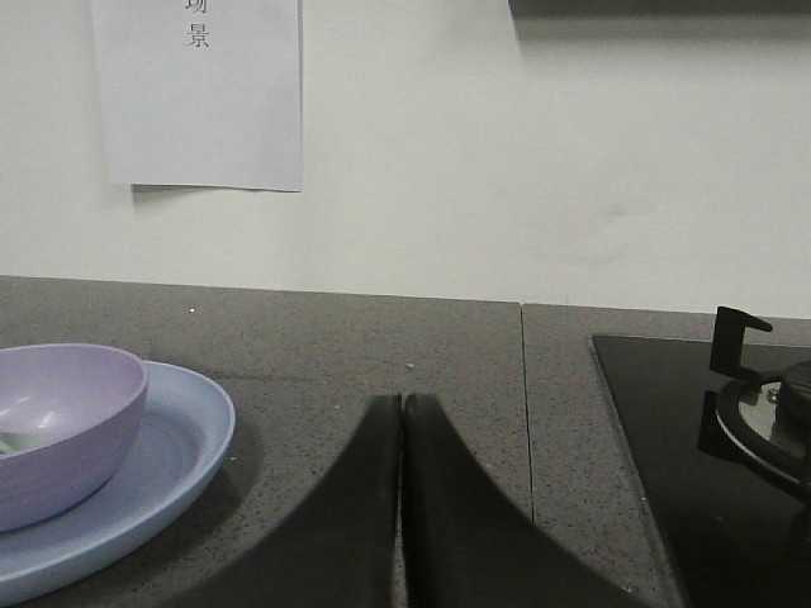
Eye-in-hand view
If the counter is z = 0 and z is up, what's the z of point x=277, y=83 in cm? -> 22.4 cm.
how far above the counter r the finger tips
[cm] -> 14.2 cm.
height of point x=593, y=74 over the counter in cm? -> 23.2 cm.
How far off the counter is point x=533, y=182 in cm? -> 12.9 cm.
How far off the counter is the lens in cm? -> 20.3 cm.
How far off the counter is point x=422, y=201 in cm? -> 10.7 cm.
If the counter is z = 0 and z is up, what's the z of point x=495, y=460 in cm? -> 0.0 cm.
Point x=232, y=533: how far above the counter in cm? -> 0.0 cm.
